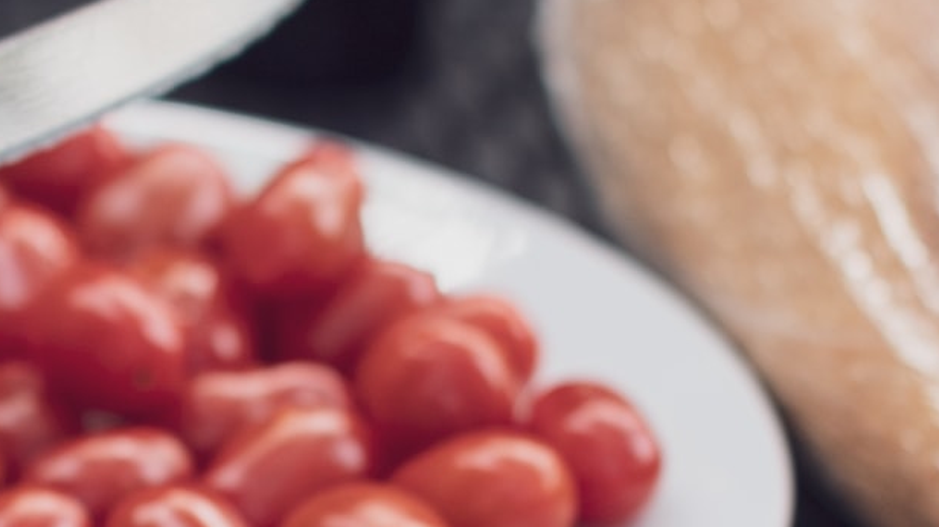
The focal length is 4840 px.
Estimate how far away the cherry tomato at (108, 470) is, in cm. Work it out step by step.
Edges: (25, 484), (159, 429)
Real size ≈ 2.3 cm
Size in the image = sqrt((159 - 25)^2 + (484 - 429)^2) = 145 px
Depth = focal length * real size / size in the image = 4840 * 2.3 / 145 = 76.8 cm
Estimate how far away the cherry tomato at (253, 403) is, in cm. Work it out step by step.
Edges: (177, 427), (337, 370)
Real size ≈ 2.7 cm
Size in the image = sqrt((337 - 177)^2 + (427 - 370)^2) = 170 px
Depth = focal length * real size / size in the image = 4840 * 2.7 / 170 = 76.9 cm
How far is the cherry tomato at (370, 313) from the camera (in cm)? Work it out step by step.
Edges: (297, 358), (413, 267)
Real size ≈ 2.4 cm
Size in the image = sqrt((413 - 297)^2 + (358 - 267)^2) = 147 px
Depth = focal length * real size / size in the image = 4840 * 2.4 / 147 = 79.0 cm
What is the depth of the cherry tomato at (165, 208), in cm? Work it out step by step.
Edges: (82, 201), (235, 200)
Real size ≈ 2.6 cm
Size in the image = sqrt((235 - 82)^2 + (201 - 200)^2) = 153 px
Depth = focal length * real size / size in the image = 4840 * 2.6 / 153 = 82.2 cm
